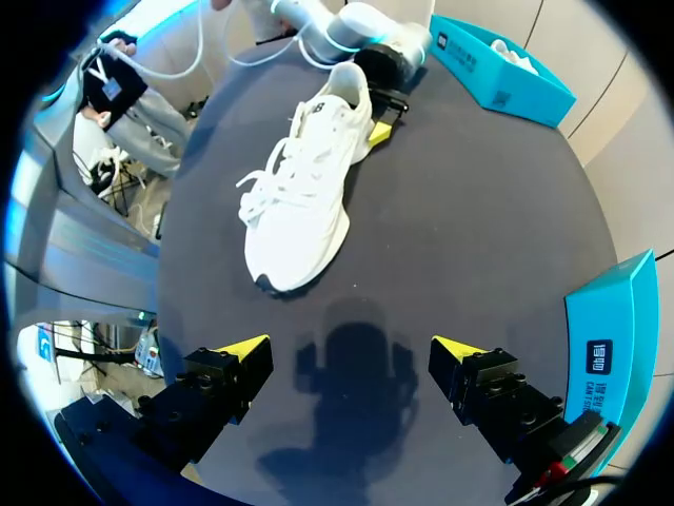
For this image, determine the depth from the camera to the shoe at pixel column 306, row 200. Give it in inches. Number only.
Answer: 7.9
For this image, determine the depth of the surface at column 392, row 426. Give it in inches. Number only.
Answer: 7.9
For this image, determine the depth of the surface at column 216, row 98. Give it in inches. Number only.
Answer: 14.8
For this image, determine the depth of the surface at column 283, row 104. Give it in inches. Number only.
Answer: 13.4
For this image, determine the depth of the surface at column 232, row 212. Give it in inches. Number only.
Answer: 10.9
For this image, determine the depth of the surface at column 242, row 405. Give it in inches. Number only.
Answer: 2.6
